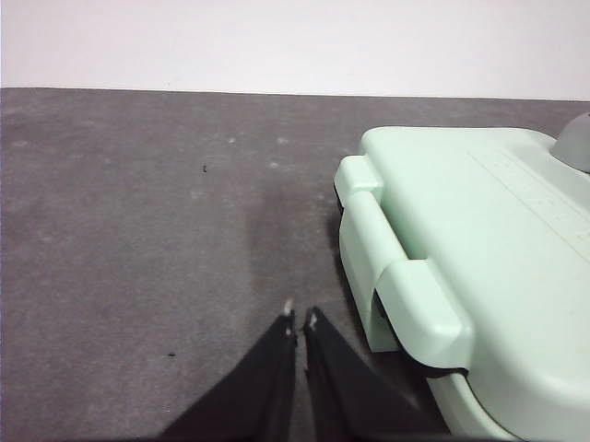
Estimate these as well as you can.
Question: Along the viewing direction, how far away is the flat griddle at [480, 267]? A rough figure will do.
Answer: ~20 centimetres

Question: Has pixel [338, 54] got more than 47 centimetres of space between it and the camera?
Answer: Yes

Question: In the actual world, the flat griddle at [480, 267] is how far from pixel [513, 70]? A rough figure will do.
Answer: ~67 centimetres

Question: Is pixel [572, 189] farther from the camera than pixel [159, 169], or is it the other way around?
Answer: Pixel [159, 169]

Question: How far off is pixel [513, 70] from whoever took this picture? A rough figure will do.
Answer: ~74 centimetres

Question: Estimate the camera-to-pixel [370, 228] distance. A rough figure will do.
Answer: ~25 centimetres

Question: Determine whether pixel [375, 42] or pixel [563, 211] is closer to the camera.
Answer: Pixel [563, 211]

